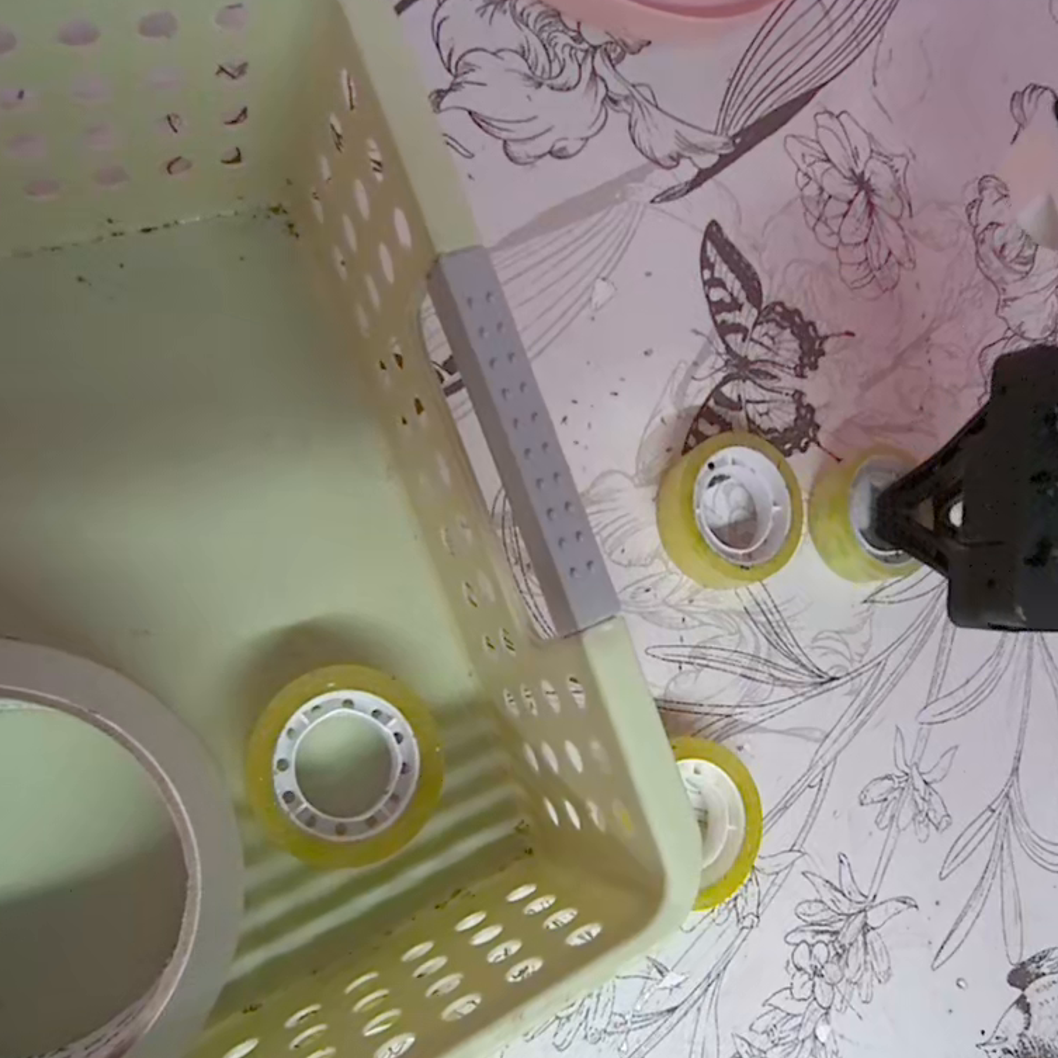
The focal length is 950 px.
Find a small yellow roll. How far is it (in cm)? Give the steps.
Location: (727, 500)
Opposite edges: (701, 444), (759, 581)
Span in the image = sqrt((759 - 701)^2 + (581 - 444)^2) = 149 px
Physical span: about 4.5 cm
Depth = focal length * physical span / span in the image = 950 * 4.5 / 149 = 28.7 cm
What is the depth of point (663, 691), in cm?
30.2
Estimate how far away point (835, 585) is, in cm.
33.4
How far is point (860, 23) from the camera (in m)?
0.362
